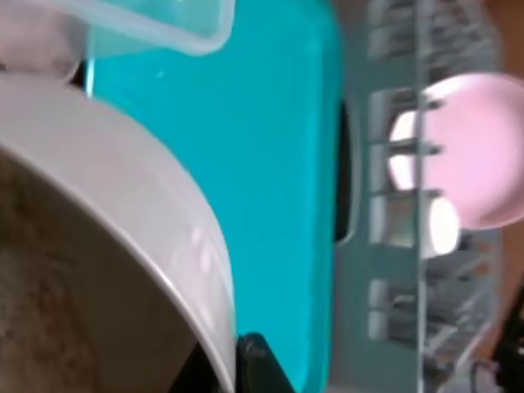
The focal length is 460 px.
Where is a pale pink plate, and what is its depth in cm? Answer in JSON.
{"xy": [500, 167], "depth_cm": 55.1}
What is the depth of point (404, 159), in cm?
46.2
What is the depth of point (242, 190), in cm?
36.9
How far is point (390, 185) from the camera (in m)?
0.46
